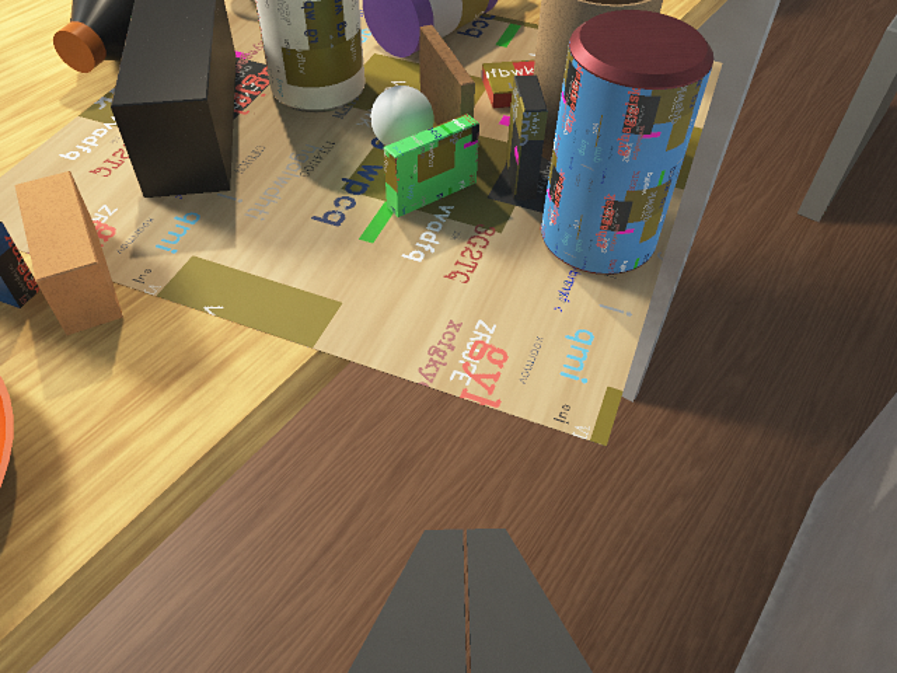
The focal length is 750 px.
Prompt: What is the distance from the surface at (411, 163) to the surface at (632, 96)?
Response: 5.4 in.

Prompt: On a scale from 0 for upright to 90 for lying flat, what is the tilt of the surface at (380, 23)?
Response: 0°.

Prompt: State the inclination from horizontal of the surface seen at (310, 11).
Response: 90°.

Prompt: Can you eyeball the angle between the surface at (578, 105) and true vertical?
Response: 0°.

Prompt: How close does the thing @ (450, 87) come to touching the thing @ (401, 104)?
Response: 0.3 in.

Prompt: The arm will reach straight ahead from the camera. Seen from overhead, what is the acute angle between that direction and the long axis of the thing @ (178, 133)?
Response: 10°.

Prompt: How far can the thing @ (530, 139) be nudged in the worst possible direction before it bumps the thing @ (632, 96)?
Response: 0.6 in.

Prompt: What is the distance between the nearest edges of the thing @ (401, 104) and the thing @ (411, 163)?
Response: 1.1 in.

